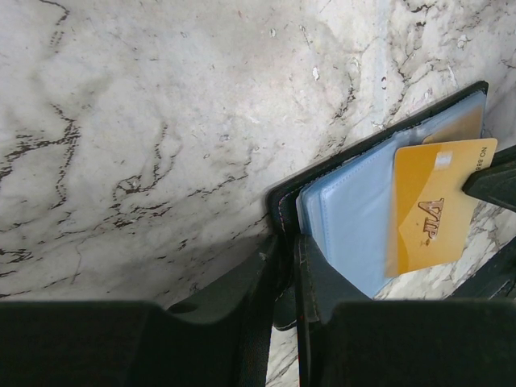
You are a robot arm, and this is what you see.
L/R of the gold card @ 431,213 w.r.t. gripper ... Right.
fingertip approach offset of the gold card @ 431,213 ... 0.037 m.
